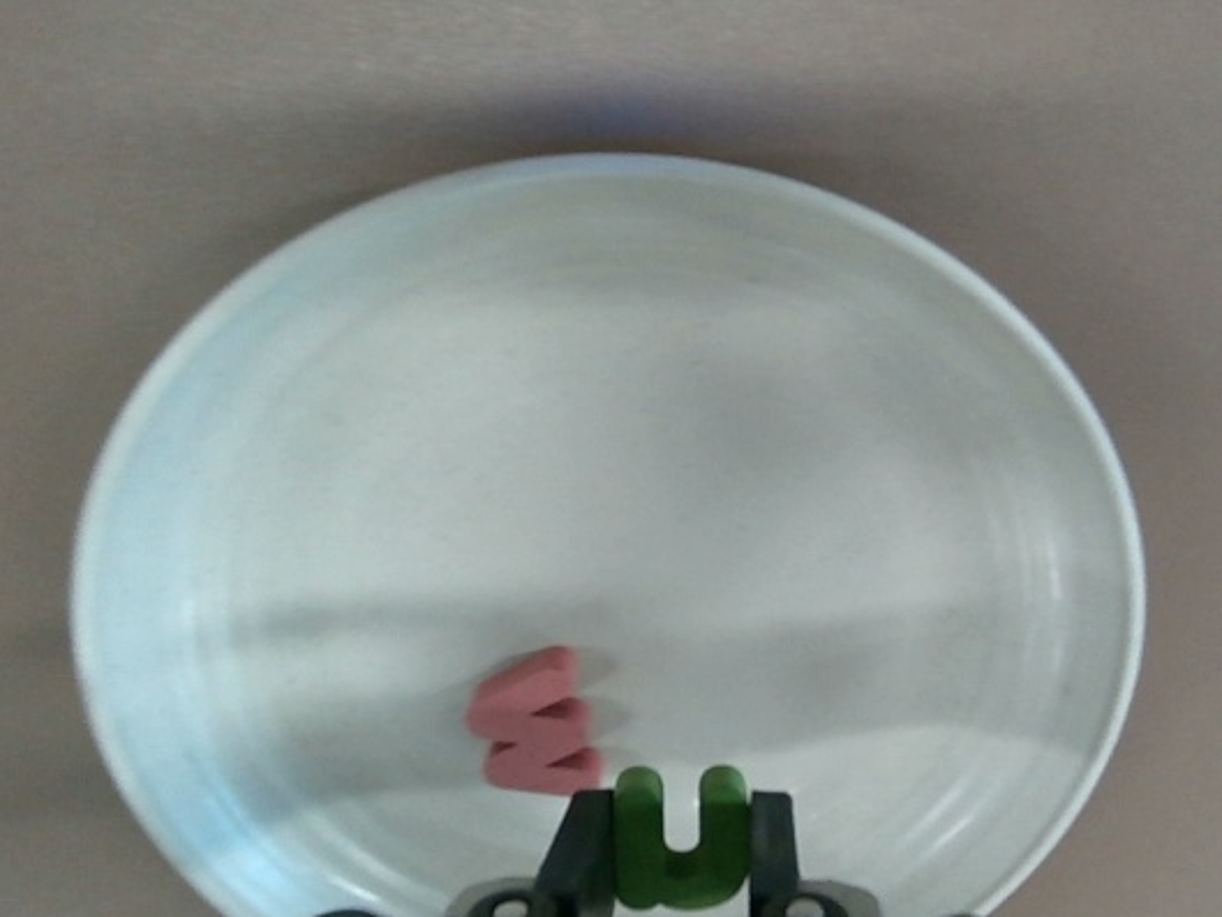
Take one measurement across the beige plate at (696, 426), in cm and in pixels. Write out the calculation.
True size ≈ 18.6 cm
Edge pixels: (74, 551), (1139, 541)
Apparent size = sqrt((1139 - 74)^2 + (551 - 541)^2) = 1065 px
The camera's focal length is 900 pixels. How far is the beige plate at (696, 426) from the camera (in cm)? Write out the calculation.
Distance = focal length * true size / apparent size = 900 * 18.6 / 1065 = 15.7 cm
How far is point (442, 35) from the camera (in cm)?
14.4
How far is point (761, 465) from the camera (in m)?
0.177
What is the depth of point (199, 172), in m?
0.149
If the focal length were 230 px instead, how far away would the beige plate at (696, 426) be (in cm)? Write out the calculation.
Distance = focal length * true size / apparent size = 230 * 18.6 / 1065 = 4.0 cm
